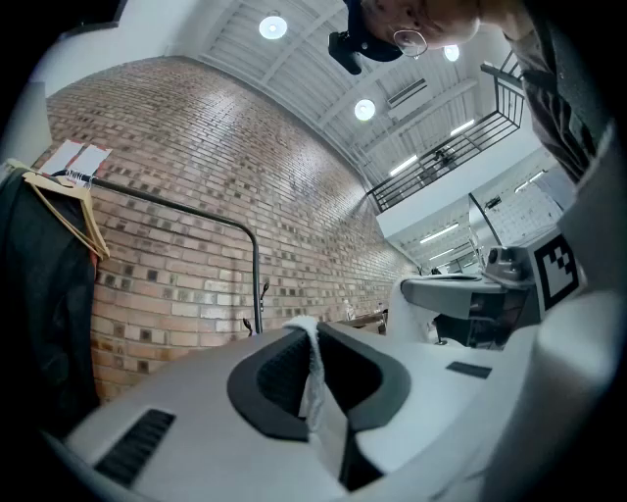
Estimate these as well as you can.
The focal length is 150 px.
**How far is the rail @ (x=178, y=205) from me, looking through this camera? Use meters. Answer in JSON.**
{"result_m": 0.438}

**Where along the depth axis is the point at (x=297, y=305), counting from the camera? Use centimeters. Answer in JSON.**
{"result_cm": 88.1}

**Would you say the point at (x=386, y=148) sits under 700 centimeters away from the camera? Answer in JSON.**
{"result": true}

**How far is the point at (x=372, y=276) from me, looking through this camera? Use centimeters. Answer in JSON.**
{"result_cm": 185.1}

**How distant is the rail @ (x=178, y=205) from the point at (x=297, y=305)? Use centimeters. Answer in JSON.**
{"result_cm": 80.0}

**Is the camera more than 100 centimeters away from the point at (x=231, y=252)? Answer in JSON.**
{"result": false}

